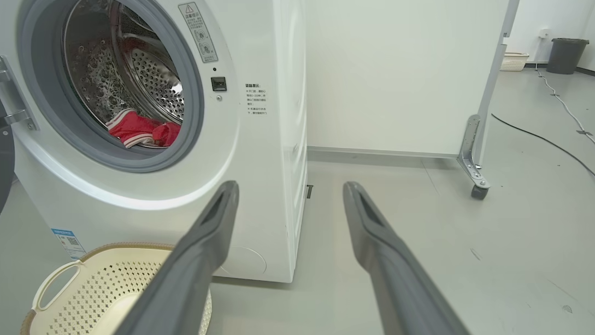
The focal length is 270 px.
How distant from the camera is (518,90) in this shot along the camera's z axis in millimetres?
1932

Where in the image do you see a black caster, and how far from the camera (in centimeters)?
(479, 191), 87.7 centimeters

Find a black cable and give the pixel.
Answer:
(559, 145)

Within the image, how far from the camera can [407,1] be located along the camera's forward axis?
782 mm

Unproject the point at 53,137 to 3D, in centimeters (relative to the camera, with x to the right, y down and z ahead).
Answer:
(-45.9, -5.8, 47.2)

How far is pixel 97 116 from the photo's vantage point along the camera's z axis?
1.779 ft

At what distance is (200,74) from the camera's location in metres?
0.394

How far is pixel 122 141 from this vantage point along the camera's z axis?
53.5 cm

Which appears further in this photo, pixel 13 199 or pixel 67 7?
pixel 13 199

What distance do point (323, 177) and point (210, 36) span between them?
72.4 cm

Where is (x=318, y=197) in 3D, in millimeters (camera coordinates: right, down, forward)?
(69, 100, 918)

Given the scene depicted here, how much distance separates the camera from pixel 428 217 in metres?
0.823

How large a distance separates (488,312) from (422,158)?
68.6 centimetres

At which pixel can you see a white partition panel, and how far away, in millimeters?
(400, 55), 855 millimeters

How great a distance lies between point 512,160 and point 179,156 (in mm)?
1239

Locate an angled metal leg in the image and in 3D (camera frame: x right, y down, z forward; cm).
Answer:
(466,149), at (59.3, -6.3, 98.0)

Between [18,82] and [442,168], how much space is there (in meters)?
1.231

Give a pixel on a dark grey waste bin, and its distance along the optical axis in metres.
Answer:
(567, 54), 2.285 metres

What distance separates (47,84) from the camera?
442 millimetres

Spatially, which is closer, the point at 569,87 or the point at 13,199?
the point at 13,199

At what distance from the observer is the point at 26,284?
583mm

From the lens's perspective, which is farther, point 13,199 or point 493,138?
point 493,138

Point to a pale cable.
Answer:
[583,131]
